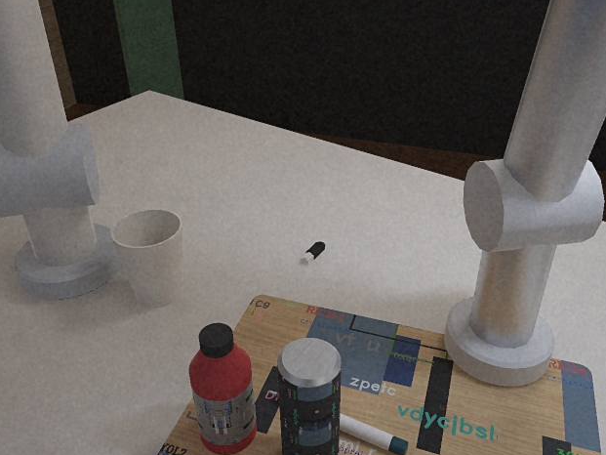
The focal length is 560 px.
**Check whether the can at pixel (309, 407) lies at a greater depth than the surface at (147, 285).**
No.

**distance camera the bottle at pixel (222, 392)
Use cm.**
~49.7cm.

**What's the depth of the plug at pixel (313, 252) in this frame in cm?**
~79.5cm.

**For this image, determine the depth of the surface at (116, 264). Use cm.**
~77.4cm.

**whats closer to the camera the surface at (166, 248) or the surface at (435, 89)**
The surface at (166, 248).

**What distance is the surface at (445, 310) from the camera at in cm?**
~71.2cm.

